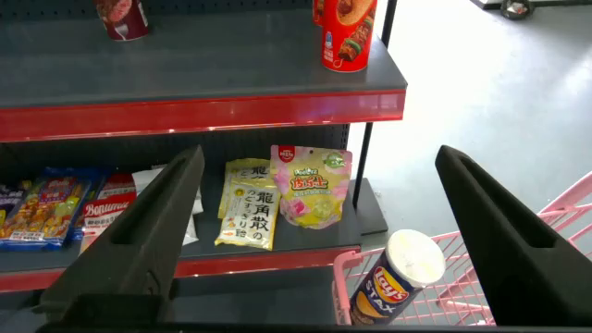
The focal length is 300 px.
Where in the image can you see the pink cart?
(472,291)

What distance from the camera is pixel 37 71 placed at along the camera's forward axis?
17.04 inches

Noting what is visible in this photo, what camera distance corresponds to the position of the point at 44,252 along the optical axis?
690 mm

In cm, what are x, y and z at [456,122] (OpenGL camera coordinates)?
(101.0, 28.4, -186.5)

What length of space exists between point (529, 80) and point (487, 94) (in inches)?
16.31

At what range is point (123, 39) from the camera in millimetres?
492

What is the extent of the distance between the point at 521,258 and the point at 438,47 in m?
2.917

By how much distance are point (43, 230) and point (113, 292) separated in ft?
2.765

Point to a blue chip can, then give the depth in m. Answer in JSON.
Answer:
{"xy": [398, 283], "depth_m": 0.353}

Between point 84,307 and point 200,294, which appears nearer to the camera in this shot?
point 84,307

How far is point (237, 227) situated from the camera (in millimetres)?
704

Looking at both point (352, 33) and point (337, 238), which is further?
point (337, 238)

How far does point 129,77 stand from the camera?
1.326 feet

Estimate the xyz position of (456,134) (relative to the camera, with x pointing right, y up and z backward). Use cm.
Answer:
(96.6, 20.0, -178.5)

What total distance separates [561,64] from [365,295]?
297.5cm

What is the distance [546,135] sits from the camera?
5.884ft

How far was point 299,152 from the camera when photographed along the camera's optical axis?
641 millimetres

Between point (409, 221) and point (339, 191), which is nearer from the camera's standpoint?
point (339, 191)

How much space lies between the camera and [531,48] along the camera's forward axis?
2.553m
